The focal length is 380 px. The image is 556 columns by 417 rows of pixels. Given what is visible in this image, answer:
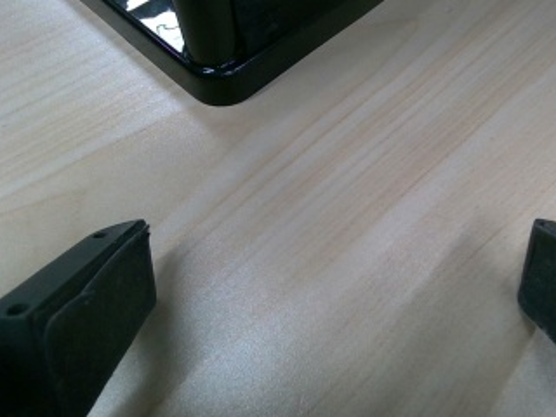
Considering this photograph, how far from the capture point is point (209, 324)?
0.095m

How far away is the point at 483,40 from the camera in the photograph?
0.446 ft

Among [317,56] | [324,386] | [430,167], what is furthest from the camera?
[317,56]

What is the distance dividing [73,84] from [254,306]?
9.9 centimetres

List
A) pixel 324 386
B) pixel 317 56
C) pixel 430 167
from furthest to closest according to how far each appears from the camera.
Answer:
pixel 317 56
pixel 430 167
pixel 324 386

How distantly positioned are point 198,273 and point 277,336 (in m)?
0.026

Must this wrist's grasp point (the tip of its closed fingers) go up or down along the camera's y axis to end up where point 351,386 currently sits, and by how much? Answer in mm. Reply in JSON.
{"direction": "down", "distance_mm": 34}

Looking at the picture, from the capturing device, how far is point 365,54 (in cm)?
13.4

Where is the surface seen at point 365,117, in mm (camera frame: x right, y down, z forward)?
(29, -30, 122)

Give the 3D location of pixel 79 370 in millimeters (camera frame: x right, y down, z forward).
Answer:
(-32, 26, 62)

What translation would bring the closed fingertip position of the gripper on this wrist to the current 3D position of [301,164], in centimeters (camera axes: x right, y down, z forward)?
(-0.9, -2.1, 0.2)

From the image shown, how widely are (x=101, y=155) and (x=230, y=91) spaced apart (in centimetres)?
4.4

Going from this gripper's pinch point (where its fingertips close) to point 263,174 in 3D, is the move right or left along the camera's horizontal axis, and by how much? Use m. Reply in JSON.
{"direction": "left", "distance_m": 0.020}

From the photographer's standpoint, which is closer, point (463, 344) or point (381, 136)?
point (463, 344)

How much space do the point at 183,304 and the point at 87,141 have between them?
0.205 ft

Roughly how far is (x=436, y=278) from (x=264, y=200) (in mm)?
52

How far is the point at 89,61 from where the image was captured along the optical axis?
0.137 metres

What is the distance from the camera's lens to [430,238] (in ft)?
0.336

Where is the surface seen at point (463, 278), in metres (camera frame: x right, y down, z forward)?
(0.049, 0.019, 0.097)

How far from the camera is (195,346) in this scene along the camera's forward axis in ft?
0.304

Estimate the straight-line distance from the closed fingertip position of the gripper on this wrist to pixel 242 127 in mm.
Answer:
44

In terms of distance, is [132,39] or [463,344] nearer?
[463,344]

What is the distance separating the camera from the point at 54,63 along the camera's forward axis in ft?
0.448

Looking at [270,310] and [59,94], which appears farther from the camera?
[59,94]

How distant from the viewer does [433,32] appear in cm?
13.9

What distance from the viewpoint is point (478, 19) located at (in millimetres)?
141

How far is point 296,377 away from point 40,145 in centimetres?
10.4
